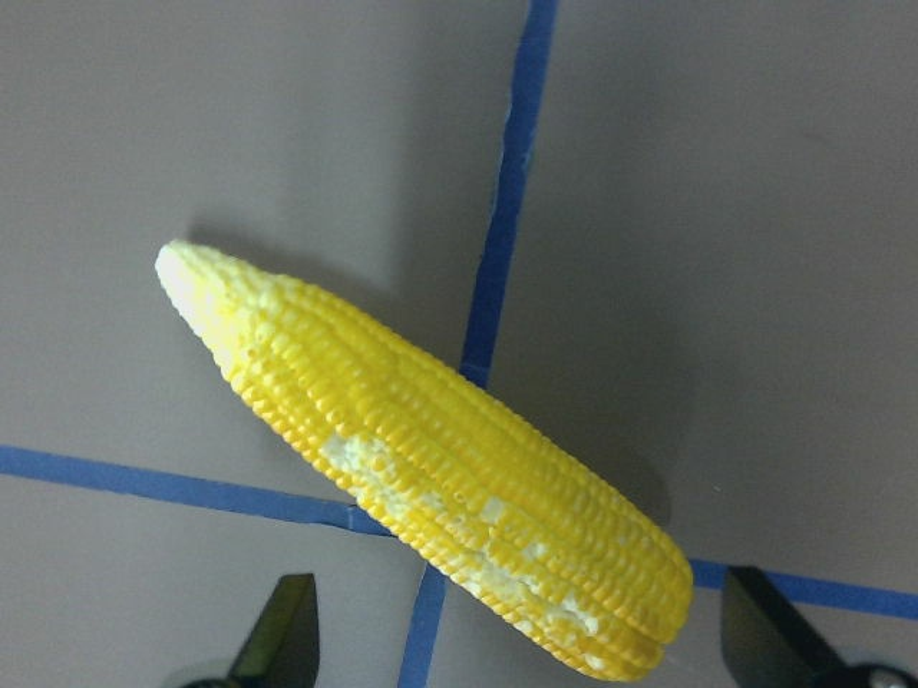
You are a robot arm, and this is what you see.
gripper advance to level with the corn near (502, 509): 2.2 cm
